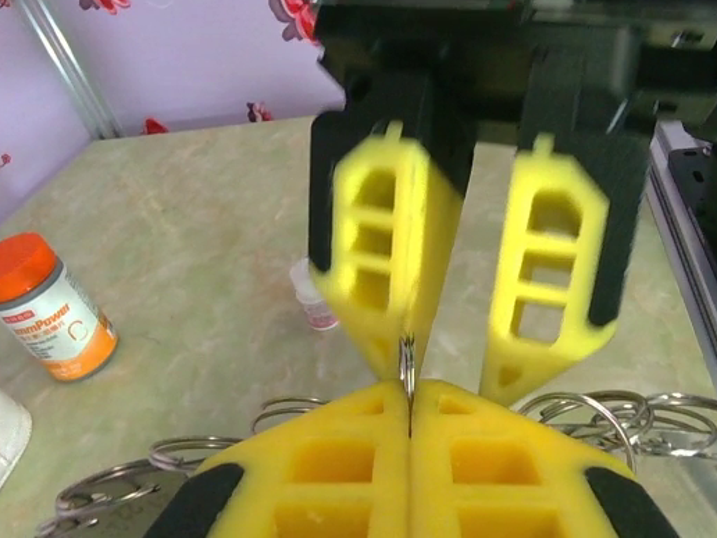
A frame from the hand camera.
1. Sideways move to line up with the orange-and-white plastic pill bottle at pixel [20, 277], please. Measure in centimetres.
Probably 25.9 centimetres left.
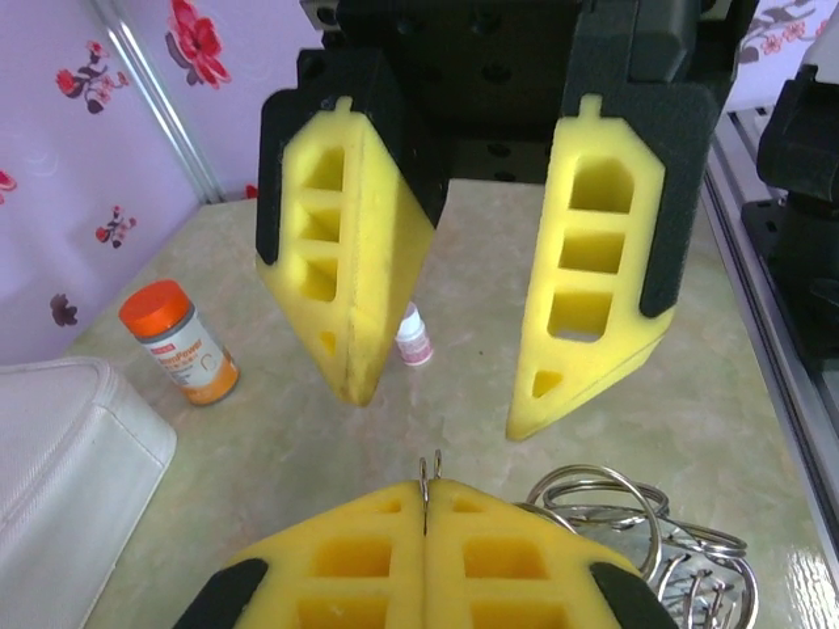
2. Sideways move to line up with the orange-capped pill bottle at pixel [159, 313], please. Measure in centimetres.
Probably 21.0 centimetres left.
